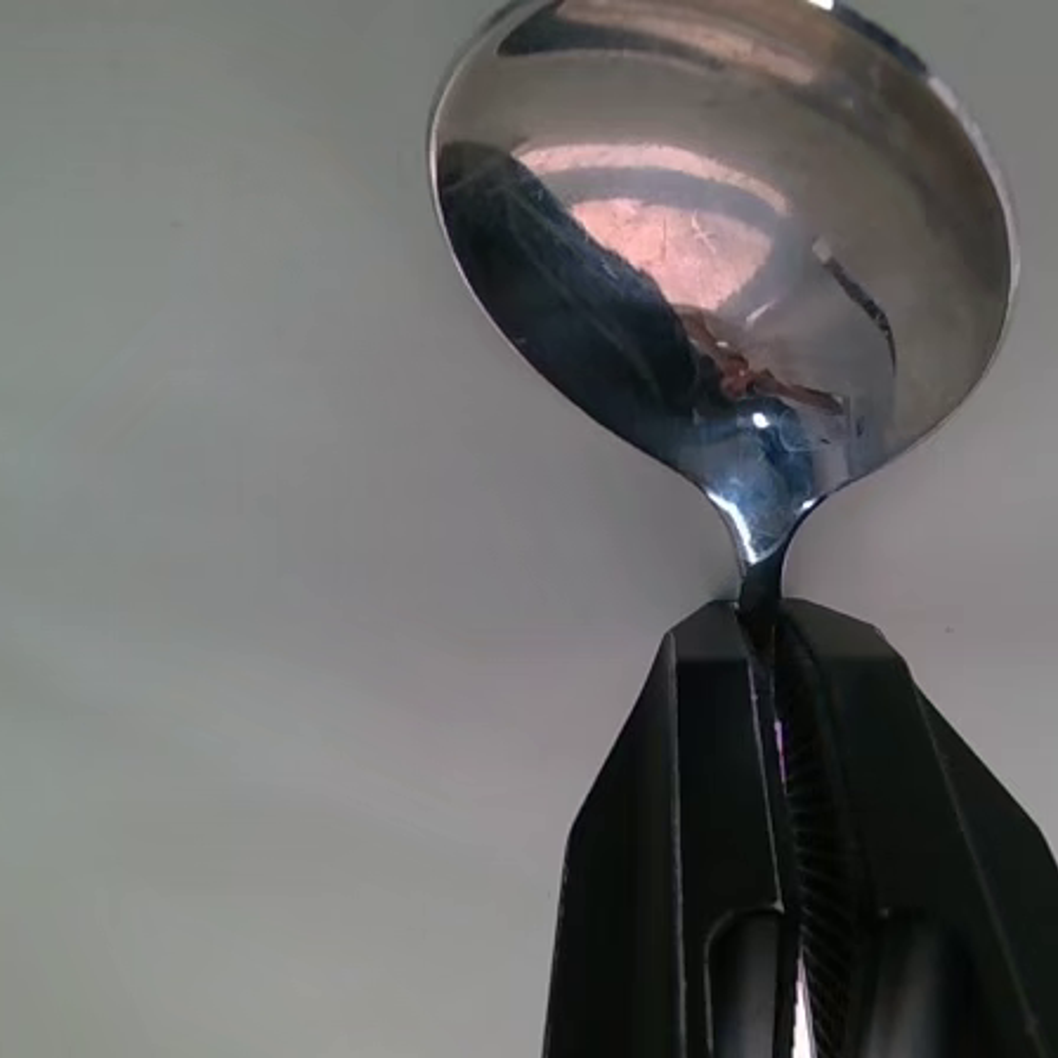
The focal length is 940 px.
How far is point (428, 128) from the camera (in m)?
0.078
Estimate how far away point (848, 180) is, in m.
0.079
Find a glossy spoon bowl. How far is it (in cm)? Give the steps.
Position in the image: (726, 213)
Edge pixels: (551, 381), (920, 60)
Apparent size = √((920 − 551)² + (381 − 60)²) = 489 px
True size ≈ 4.1 cm
Depth = focal length × true size ÷ apparent size = 940 × 4.1 ÷ 489 = 7.9 cm
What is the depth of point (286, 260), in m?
0.085
